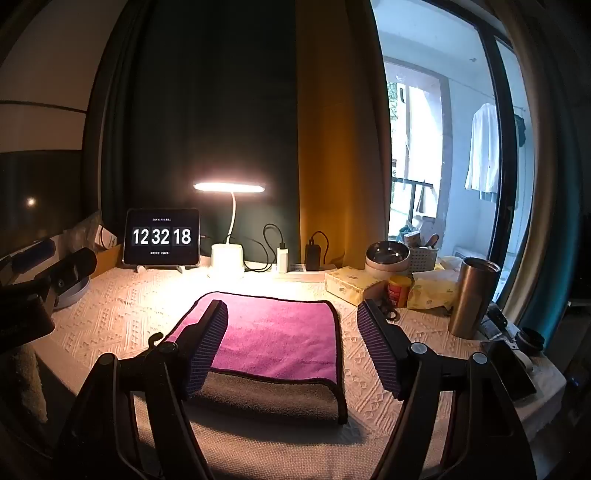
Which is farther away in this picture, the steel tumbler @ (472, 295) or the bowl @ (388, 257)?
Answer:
bowl
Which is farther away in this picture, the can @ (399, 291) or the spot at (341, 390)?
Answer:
can @ (399, 291)
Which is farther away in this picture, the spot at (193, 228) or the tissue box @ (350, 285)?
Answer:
spot at (193, 228)
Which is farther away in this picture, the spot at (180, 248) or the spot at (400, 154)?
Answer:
spot at (400, 154)
